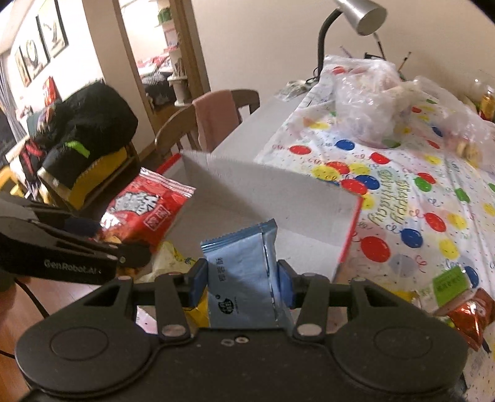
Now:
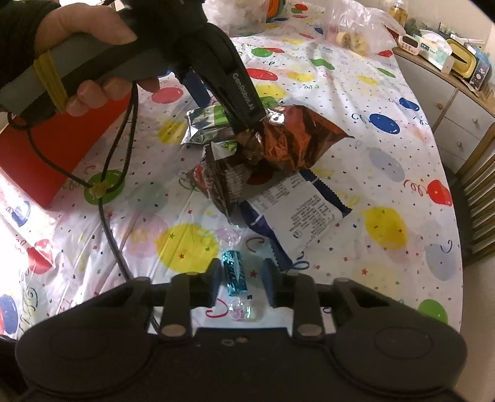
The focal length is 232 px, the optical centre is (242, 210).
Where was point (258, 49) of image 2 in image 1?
[417, 177]
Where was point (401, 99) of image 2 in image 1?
out of view
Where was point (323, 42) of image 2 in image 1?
[448, 154]
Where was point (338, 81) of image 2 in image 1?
[477, 220]
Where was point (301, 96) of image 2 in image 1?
[464, 250]
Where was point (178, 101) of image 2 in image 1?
[390, 261]
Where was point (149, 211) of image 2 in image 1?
hidden
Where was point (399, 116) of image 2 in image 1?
out of view
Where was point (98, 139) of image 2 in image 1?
hidden
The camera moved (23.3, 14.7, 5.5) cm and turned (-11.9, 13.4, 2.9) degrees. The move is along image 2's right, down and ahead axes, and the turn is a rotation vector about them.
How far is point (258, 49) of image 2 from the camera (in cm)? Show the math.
In image 1: (417, 177)
Lens distortion: too large to triangulate
Depth by eye ≈ 37.4 cm
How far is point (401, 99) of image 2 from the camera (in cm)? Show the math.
In image 1: out of view, so can't triangulate
Depth by eye ≈ 31.5 cm
